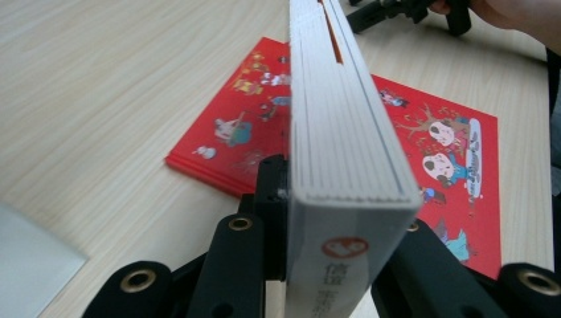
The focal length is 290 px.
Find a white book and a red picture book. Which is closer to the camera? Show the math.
White book: pixel (355, 199), depth ≈ 4.3 cm
Red picture book: pixel (236, 134), depth ≈ 23.1 cm
Compare the depths: 4.3 < 23.1
Closer to the camera: white book
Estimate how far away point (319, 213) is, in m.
0.045
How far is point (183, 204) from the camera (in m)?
0.205
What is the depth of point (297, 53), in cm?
7.5
